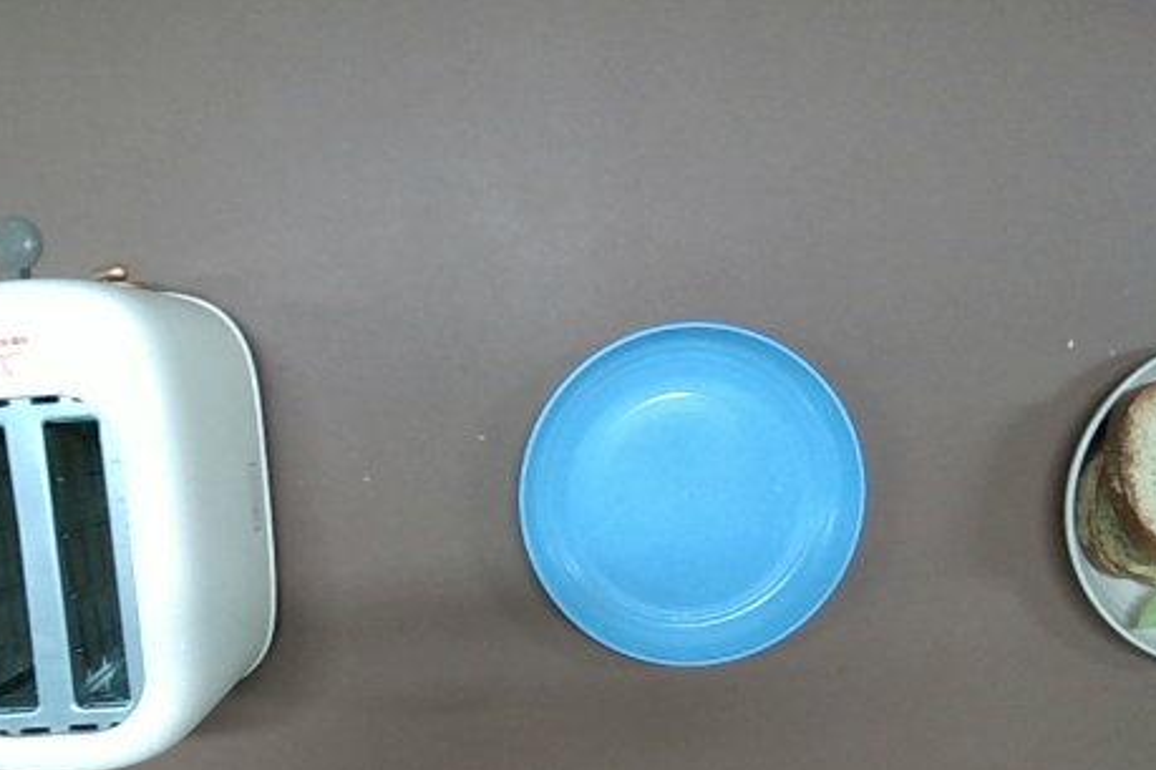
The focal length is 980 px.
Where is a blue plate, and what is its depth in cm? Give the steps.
Pixel: (693, 461)
Opposite edges: (520, 494), (865, 494)
Size in pixels = 865 - 520 = 345 px
True size ≈ 20.0 cm
Distance from the camera = focal length · true size / size in pixels = 980 · 20.0 / 345 = 56.8 cm
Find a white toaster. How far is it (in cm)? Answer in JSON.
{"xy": [76, 562], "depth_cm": 45.1}
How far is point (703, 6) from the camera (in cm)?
55.3
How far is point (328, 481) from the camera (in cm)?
58.5
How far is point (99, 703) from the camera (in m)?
0.443
